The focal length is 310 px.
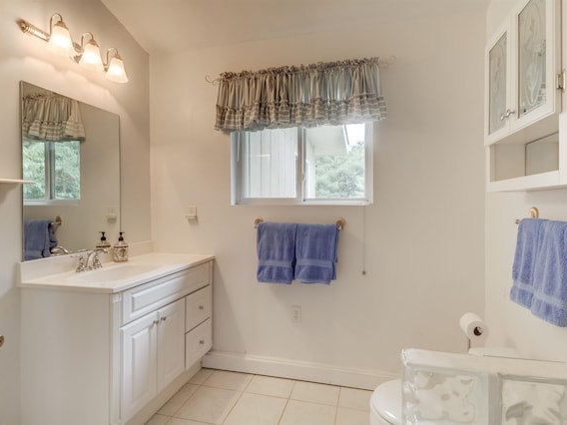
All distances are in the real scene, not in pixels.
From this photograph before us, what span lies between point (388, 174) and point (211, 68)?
5.13 feet

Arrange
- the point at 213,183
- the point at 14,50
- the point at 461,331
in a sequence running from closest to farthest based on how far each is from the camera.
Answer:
the point at 14,50
the point at 461,331
the point at 213,183

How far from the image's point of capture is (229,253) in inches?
95.1

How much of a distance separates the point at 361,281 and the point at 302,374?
802 mm

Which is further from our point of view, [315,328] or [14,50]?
[315,328]

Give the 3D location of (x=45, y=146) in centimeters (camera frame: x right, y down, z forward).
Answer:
(-136, -38, 176)

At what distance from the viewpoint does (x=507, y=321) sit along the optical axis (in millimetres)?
1764

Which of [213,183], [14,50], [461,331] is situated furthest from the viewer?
[213,183]

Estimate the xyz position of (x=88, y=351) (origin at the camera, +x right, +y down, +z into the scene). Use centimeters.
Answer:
(-97, 69, 154)

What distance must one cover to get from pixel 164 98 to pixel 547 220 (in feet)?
8.46

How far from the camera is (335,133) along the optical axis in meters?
2.33

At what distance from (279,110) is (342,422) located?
6.58 ft

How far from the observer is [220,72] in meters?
2.41

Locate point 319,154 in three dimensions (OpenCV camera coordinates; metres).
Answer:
(0.27, -0.44, 2.37)

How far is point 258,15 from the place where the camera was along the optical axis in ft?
7.03

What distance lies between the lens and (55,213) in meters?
1.82

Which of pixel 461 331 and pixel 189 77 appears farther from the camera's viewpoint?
pixel 189 77

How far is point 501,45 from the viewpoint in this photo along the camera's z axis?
148cm

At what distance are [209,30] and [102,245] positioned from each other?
67.6 inches

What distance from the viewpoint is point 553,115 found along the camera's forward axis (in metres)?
1.05

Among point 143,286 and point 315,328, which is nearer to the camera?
point 143,286

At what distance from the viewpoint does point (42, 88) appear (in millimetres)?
1731

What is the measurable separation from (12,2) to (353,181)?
2.19 m
